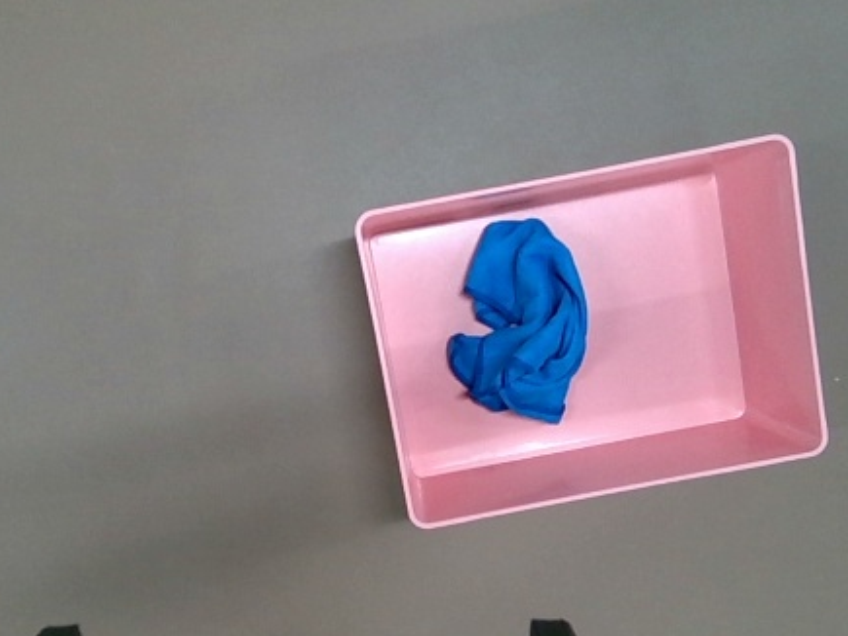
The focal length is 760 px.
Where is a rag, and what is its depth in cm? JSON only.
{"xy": [519, 322], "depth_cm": 62.2}
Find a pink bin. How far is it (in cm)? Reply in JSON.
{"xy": [587, 486], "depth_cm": 58.3}
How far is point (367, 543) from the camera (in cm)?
66.9
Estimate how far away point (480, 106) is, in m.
0.621
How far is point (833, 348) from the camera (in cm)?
64.6
